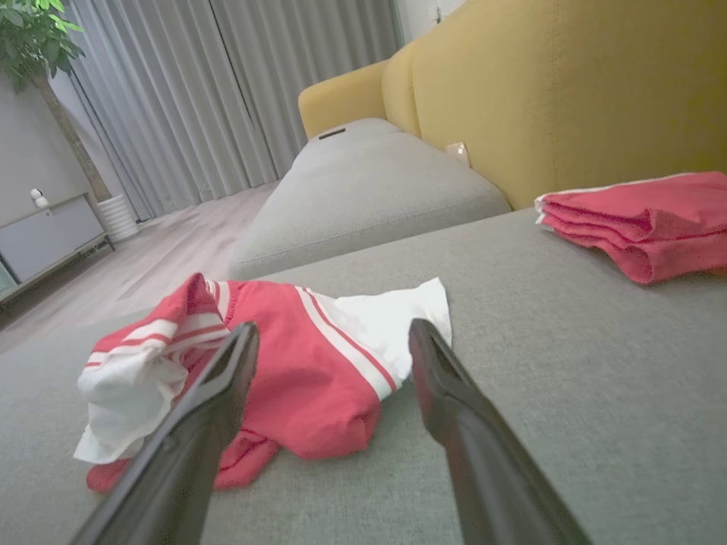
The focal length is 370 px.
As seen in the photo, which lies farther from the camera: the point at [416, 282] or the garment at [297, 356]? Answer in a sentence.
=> Checking the point at [416, 282] against the garment at [297, 356], the farther from the camera turns out to be the point at [416, 282].
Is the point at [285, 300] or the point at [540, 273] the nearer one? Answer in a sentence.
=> Of the point at [285, 300] and the point at [540, 273], the lower depth value goes to the point at [285, 300].
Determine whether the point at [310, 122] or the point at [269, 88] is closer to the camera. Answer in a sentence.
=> Between the point at [310, 122] and the point at [269, 88], the lens is nearest to the point at [310, 122].
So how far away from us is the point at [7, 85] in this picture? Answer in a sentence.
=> The point at [7, 85] has a depth from the camera of 264.0 cm.
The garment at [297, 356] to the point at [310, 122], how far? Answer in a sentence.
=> The distance separating the garment at [297, 356] and the point at [310, 122] is roughly 293.2 cm.
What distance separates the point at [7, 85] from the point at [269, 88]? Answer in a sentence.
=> The actual distance between the point at [7, 85] and the point at [269, 88] is close to 207.9 cm.
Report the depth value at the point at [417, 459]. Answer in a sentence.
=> The distance between the lens and the point at [417, 459] is 19.2 cm.
